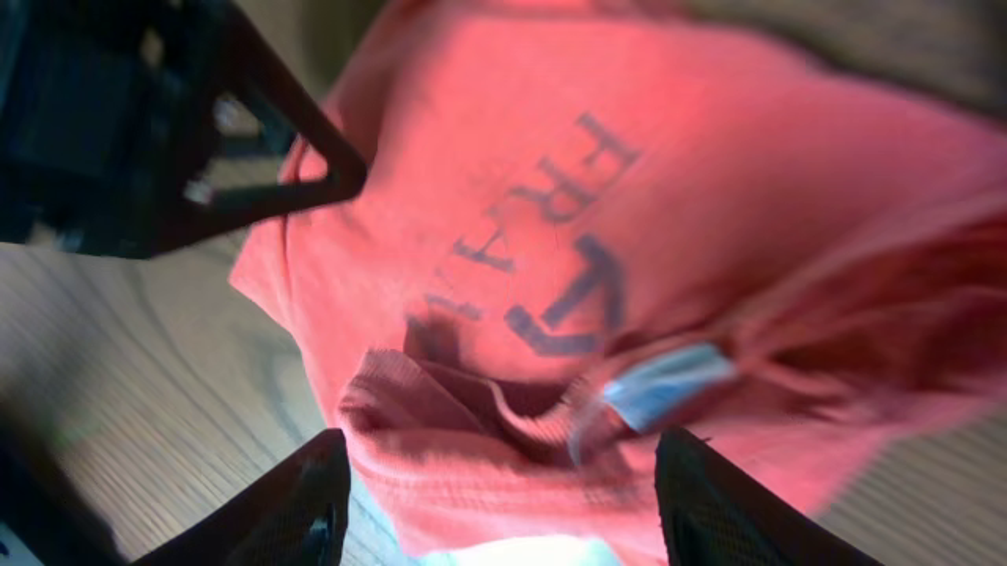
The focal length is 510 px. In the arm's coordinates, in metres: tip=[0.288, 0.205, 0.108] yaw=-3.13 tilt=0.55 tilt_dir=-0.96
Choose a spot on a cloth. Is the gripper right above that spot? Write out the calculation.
Cloth: pixel (652, 191)
Going straight down, the gripper lands at: (583, 382)
Gap right in the image: about 0.024 m
Gap up in the image: about 0.069 m
Image right, in the arm's axes = (cos(yaw), sin(yaw)) = (cos(-3.13), sin(-3.13)) = (-1.000, -0.012)
Image up, in the arm's axes = (-sin(yaw), cos(yaw)) = (0.012, -1.000)
Move = gap right * image right + gap up * image up = 0.024 * (-1.000, -0.012) + 0.069 * (0.012, -1.000) = (-0.023, -0.069) m
Target = tip + move = (0.288, 0.205) + (-0.023, -0.069) = (0.265, 0.136) m
Distance to move = sqrt((-0.023)^2 + (-0.069)^2) = 0.073 m
Lined up (within 0.02 m)? 0.073 >= 0.02, so no
